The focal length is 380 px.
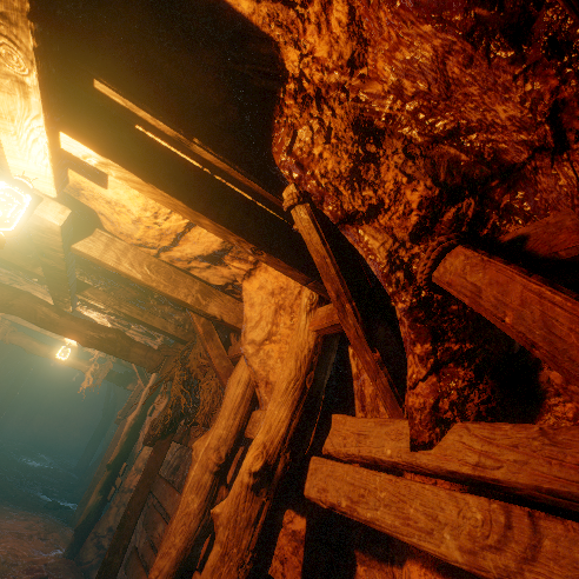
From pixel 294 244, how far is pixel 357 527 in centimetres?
181

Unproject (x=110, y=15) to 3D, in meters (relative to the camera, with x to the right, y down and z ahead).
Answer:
(-0.88, -1.34, 1.92)

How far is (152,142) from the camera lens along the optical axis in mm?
2220

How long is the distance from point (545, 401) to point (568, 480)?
1.36 feet

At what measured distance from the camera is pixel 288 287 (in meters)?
3.29

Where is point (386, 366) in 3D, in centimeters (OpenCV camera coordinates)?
(52, 42, 199)

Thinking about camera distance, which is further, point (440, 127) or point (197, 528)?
point (197, 528)

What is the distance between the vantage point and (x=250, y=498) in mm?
2172

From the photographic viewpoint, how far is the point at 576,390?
4.55 feet

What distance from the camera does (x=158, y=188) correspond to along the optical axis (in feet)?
7.14

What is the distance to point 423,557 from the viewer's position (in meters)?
1.58

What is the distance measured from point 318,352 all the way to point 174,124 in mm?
1627

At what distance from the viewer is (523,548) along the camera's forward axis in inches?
44.7

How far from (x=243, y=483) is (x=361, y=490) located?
2.48ft

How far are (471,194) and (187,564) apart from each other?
326 centimetres

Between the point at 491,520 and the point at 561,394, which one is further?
the point at 561,394

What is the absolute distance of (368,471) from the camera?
73.6 inches

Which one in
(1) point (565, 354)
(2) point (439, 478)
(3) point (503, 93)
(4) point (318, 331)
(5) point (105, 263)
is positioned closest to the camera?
(1) point (565, 354)

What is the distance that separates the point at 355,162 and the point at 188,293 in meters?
2.52

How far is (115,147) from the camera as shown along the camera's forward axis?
83.2 inches

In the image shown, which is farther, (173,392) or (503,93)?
(173,392)

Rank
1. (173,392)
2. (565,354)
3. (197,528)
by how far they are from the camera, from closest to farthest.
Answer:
1. (565,354)
2. (197,528)
3. (173,392)

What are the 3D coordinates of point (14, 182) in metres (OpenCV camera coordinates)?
(-1.60, -0.62, 2.27)
